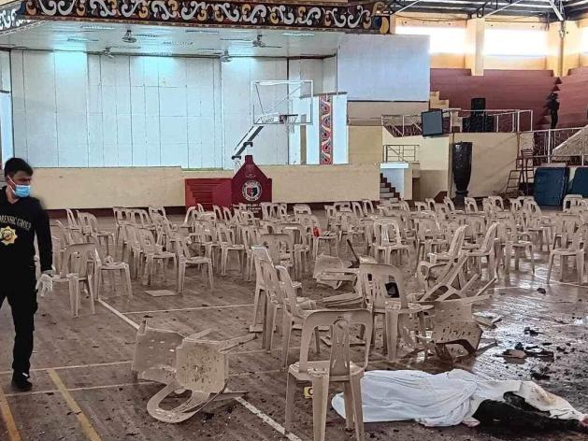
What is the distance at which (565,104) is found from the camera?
36.4m

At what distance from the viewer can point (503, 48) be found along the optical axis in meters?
38.5

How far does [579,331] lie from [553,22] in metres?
34.0

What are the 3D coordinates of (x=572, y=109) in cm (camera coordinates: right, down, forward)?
(1161, -460, 3577)

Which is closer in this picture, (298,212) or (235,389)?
(235,389)

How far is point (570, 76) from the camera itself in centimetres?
3745

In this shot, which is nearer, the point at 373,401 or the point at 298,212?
the point at 373,401

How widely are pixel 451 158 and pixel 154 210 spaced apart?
15.8m

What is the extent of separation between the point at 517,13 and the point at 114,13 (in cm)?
2242

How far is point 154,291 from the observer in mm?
10084

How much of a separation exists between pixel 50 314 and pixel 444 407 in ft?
16.2

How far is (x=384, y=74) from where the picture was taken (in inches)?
1188

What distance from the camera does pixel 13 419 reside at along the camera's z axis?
4855 mm

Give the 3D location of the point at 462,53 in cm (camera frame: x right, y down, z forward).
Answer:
(739, -736, 3753)

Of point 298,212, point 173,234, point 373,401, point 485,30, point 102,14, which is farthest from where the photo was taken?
point 485,30

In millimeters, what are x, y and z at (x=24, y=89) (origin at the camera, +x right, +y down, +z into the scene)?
(-8619, -4208, 25741)

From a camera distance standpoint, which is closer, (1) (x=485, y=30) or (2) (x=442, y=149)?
(2) (x=442, y=149)

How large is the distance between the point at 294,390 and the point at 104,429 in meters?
1.19

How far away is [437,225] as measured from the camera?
1098cm

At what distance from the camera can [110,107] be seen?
27193mm

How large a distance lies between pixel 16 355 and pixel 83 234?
544 cm

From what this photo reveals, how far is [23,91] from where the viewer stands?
25719 mm

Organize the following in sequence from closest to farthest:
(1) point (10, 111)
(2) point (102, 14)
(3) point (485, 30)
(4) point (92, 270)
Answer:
(4) point (92, 270), (2) point (102, 14), (1) point (10, 111), (3) point (485, 30)
